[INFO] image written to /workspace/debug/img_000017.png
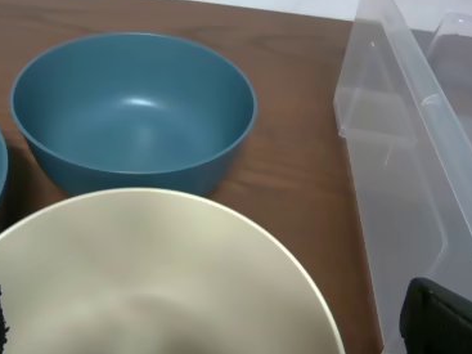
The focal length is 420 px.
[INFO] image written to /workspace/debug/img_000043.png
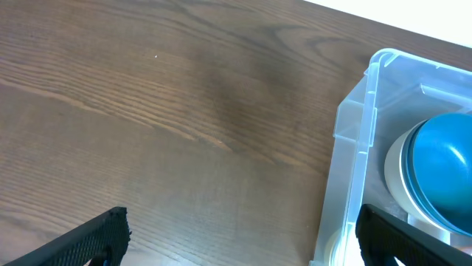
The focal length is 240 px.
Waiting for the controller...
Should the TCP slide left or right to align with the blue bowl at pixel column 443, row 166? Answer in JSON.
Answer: {"value": "right"}
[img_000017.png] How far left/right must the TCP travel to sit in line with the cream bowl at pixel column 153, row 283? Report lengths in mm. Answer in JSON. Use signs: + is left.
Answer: {"left_mm": 22}
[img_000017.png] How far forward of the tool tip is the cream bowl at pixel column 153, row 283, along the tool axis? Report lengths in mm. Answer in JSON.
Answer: {"value_mm": 107}
